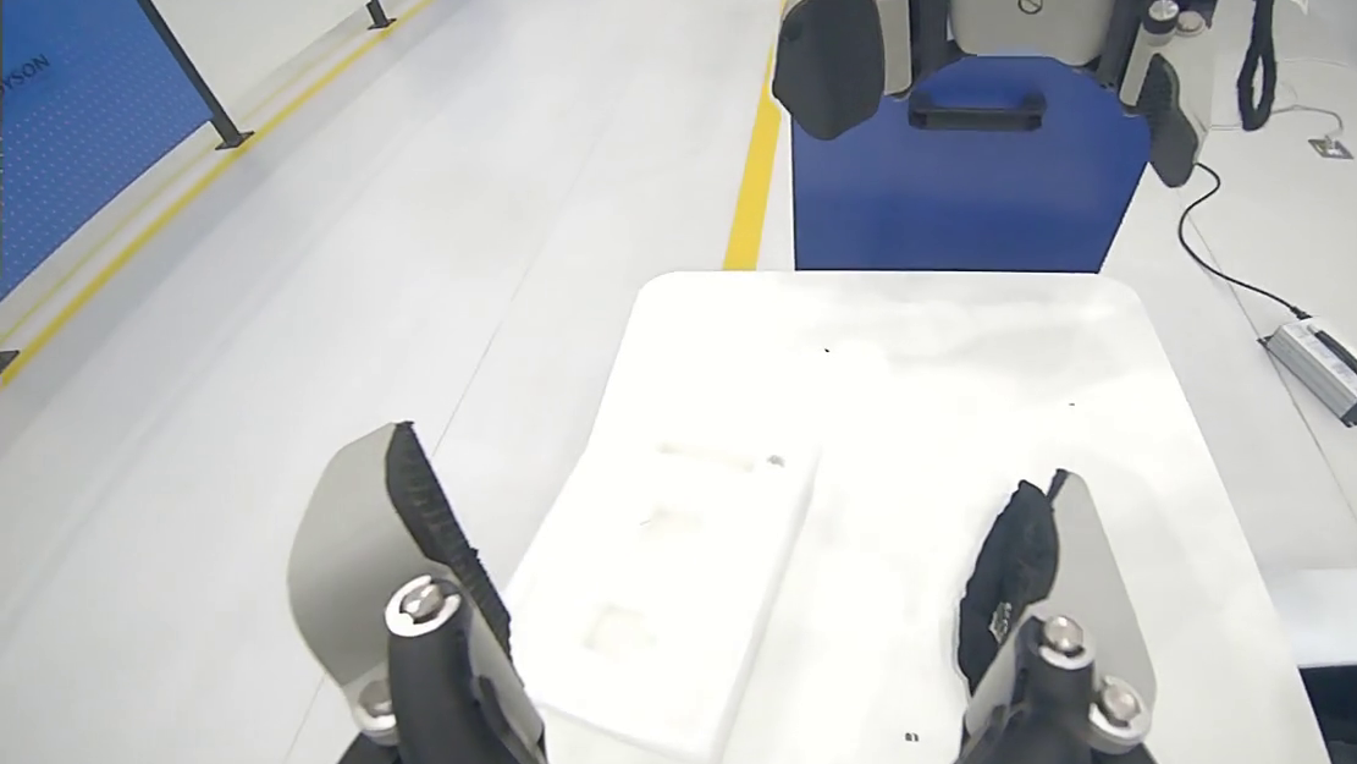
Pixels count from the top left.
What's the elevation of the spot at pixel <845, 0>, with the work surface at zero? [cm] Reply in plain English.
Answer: Measured up from the work surface, the spot at pixel <845, 0> is at 39.4 centimetres.
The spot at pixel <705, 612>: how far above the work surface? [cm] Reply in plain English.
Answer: Relative to the work surface, the height of the spot at pixel <705, 612> is 3.6 centimetres.
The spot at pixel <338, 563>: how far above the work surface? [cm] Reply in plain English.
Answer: The spot at pixel <338, 563> is 38.9 centimetres above the work surface.
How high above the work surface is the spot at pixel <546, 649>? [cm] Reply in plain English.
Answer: Measured up from the work surface, the spot at pixel <546, 649> is at 3.8 centimetres.
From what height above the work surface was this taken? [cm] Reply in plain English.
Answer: The lens's height over the work surface is 45.7 centimetres.
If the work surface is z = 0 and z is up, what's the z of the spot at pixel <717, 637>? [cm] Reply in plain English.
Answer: The spot at pixel <717, 637> is 3.8 centimetres above the work surface.
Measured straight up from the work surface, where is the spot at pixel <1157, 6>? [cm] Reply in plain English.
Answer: The spot at pixel <1157, 6> is 39.9 centimetres above the work surface.
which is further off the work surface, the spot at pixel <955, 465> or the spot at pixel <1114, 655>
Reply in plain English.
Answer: Of the spot at pixel <955, 465> and the spot at pixel <1114, 655>, the spot at pixel <1114, 655> is higher.
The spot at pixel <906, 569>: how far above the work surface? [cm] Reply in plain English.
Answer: Relative to the work surface, the height of the spot at pixel <906, 569> is 0.0 centimetres.
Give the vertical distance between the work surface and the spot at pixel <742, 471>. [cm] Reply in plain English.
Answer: Measured up from the work surface, the spot at pixel <742, 471> is at 3.1 centimetres.
